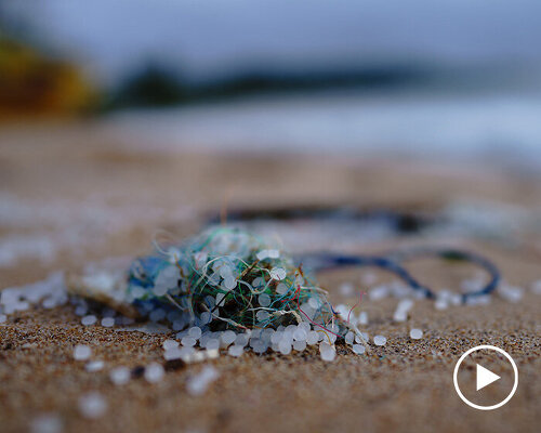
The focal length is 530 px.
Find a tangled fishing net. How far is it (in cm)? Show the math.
Position in the image: (231, 286)
Edges: (129, 271), (350, 325)
Span in pixels = sqrt((350 - 129)^2 + (325 - 271)^2) = 228 px
Actual span ≈ 6.0 cm
Depth = focal length * actual span / span in pixels = 530 * 6.0 / 228 = 13.9 cm
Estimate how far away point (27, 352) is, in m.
0.131
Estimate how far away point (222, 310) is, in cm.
13.6
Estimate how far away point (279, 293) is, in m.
0.136
